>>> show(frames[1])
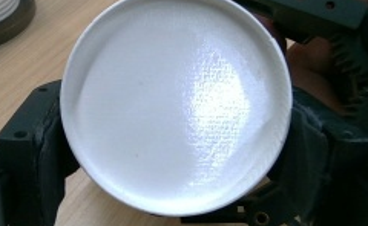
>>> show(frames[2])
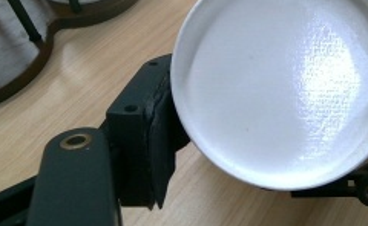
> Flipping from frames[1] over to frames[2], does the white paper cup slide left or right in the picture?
right
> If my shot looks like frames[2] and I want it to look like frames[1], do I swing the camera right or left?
right
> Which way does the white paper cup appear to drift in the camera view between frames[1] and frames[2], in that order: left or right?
right
